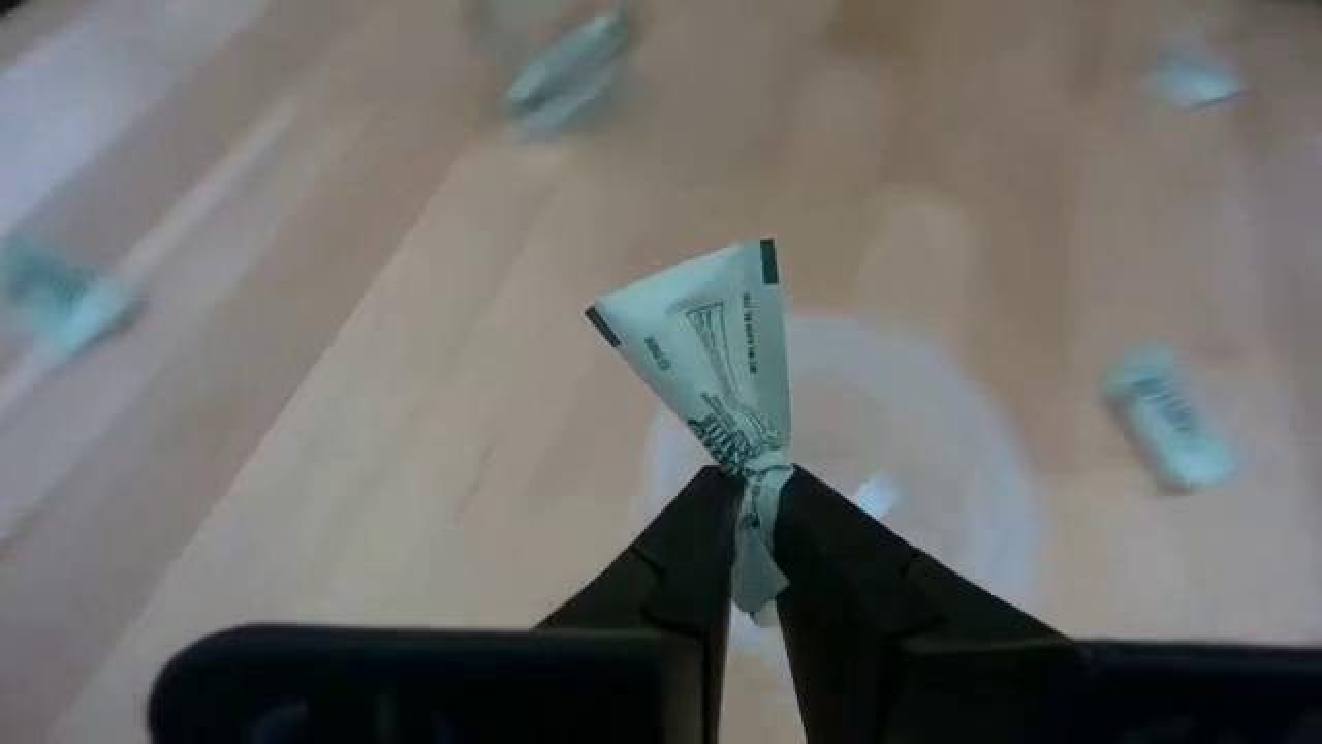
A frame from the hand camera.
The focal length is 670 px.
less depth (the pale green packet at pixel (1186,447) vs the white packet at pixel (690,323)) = white packet
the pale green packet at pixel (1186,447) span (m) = 0.058
